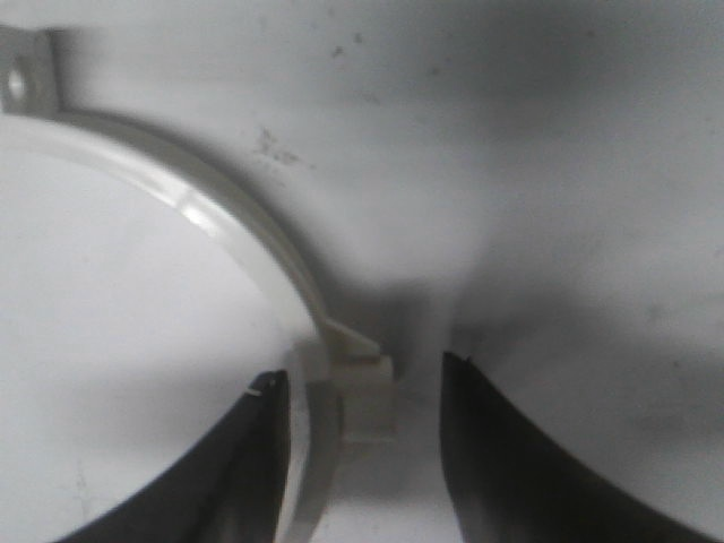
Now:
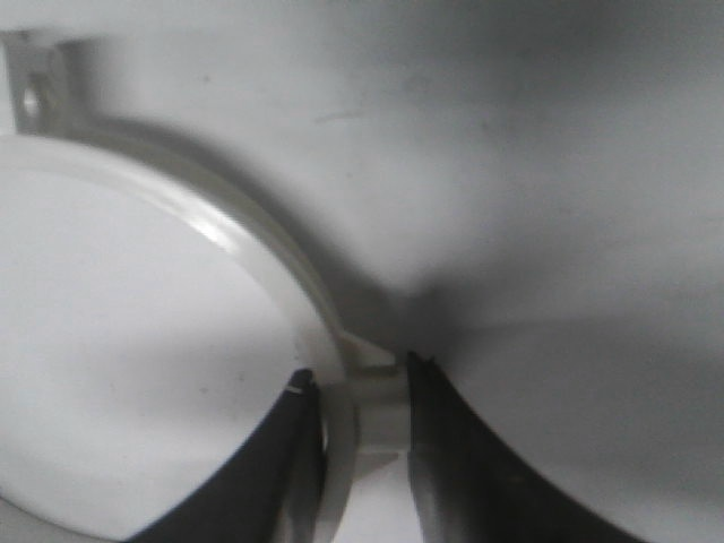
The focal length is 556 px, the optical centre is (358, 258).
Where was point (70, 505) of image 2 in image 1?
out of view
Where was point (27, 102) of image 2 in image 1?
moved
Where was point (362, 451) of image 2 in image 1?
moved
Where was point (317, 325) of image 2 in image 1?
moved
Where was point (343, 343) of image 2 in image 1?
moved
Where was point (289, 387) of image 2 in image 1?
on the gripper
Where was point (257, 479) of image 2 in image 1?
on the gripper
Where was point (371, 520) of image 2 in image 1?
out of view
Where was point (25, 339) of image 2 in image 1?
out of view
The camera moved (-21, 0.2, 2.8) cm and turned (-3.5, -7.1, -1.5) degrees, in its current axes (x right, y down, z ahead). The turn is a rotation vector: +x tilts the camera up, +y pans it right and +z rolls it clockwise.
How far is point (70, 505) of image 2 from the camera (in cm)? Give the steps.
In image 1: out of view, so can't triangulate
Depth ~ 15.2 cm
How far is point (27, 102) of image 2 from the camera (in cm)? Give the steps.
In image 1: it moved, so can't triangulate
Depth ~ 10.1 cm
